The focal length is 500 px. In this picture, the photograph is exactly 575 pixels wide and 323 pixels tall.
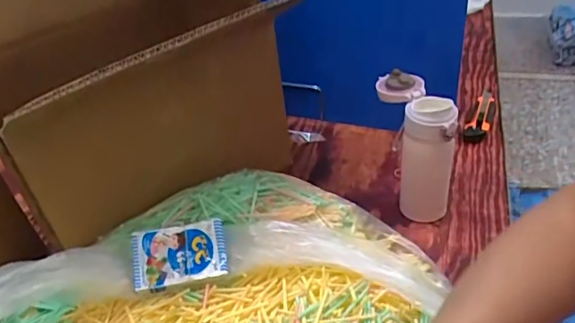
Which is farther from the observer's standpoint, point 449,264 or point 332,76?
point 332,76

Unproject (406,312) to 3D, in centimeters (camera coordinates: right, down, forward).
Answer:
(12.3, 15.8, 51.6)

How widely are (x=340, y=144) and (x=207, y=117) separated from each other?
0.936ft

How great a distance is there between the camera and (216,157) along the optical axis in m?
0.82

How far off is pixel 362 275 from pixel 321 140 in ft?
1.42

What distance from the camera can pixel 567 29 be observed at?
2.19m

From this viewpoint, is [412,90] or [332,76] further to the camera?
[332,76]

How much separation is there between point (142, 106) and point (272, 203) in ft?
0.84

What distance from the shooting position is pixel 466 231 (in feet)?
2.28

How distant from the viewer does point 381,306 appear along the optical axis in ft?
1.70

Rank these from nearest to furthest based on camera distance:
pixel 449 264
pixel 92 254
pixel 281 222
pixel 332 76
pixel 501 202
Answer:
pixel 92 254, pixel 281 222, pixel 449 264, pixel 501 202, pixel 332 76

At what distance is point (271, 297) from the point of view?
56.4 centimetres

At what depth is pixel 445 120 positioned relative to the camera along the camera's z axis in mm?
615

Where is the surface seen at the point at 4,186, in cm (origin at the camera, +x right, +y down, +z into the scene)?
(-38.1, 3.3, 66.9)

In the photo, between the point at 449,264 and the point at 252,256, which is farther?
the point at 449,264

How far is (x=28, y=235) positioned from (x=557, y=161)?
169.5cm

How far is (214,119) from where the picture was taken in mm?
744

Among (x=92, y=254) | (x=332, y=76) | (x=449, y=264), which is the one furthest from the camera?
(x=332, y=76)

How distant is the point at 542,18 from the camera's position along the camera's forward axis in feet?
7.98

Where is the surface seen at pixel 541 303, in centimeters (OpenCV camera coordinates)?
(17.5, 9.8, 34.1)

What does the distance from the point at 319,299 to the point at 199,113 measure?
341mm

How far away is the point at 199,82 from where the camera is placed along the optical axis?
672 millimetres

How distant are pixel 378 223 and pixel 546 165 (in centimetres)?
140.7
